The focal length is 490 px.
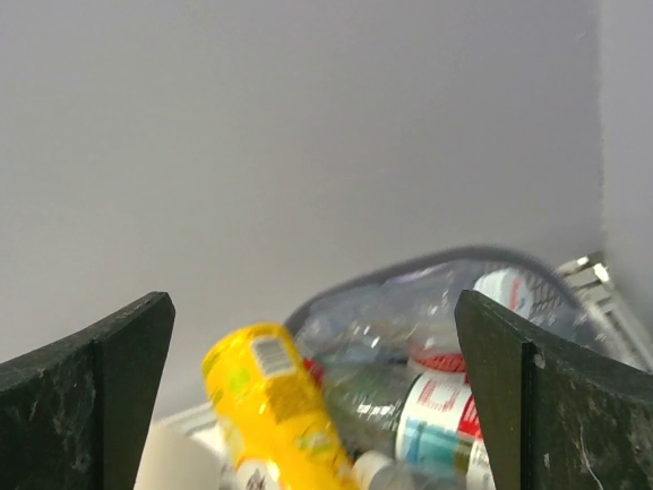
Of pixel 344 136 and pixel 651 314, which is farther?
pixel 651 314

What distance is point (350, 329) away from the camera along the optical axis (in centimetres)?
35.9

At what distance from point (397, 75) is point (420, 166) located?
0.104 m

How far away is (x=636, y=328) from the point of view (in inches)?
23.43

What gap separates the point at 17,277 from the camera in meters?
0.518

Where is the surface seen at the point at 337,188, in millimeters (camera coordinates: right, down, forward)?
(12, -57, 497)

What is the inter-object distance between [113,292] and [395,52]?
15.49 inches

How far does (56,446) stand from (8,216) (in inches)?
17.92

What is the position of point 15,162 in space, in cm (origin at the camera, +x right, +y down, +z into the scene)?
(-26.9, -7.2, 42.4)

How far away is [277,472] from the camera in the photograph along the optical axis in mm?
269

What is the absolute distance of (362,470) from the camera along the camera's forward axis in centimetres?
30.8

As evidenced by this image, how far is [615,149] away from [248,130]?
1.204 ft

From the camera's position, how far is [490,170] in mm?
511

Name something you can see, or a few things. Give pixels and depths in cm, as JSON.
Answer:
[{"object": "plastic bottles", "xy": [440, 406], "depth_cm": 29.9}]

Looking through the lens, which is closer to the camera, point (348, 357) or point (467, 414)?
point (467, 414)

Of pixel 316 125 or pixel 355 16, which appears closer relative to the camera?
pixel 355 16

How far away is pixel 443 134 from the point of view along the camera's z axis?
47.1cm

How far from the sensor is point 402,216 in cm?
53.9
